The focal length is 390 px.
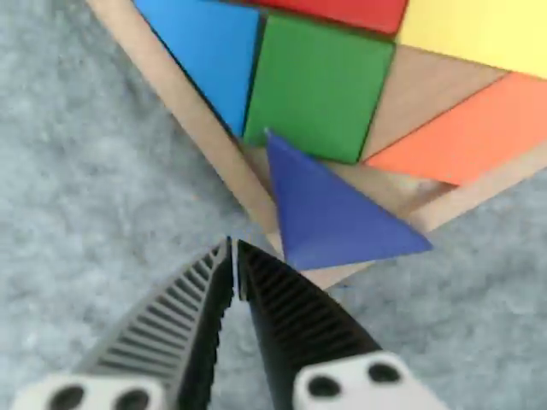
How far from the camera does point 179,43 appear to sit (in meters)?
0.099

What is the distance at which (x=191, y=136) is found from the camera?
0.110 m

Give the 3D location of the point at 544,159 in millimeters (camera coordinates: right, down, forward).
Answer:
(85, -13, 118)

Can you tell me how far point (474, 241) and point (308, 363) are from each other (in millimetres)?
90

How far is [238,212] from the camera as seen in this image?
128mm

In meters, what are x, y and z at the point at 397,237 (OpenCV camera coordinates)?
(0.039, 0.011, 0.114)

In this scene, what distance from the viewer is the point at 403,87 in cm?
10.7

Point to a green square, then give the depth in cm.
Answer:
(320, 85), 10.4 cm

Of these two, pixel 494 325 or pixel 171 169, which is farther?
pixel 494 325

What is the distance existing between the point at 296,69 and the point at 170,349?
0.245 feet

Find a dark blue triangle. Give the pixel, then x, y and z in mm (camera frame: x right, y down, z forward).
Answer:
(329, 214), at (19, 4, 112)

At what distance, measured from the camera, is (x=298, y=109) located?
10.7 cm

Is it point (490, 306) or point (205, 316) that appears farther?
point (490, 306)

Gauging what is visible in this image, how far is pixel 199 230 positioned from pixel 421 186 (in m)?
0.074

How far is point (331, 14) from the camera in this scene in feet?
0.321

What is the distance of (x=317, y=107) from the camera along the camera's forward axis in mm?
107

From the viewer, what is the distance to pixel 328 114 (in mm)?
108

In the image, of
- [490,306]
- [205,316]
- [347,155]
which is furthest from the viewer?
[490,306]

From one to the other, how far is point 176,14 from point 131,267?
8.4 centimetres
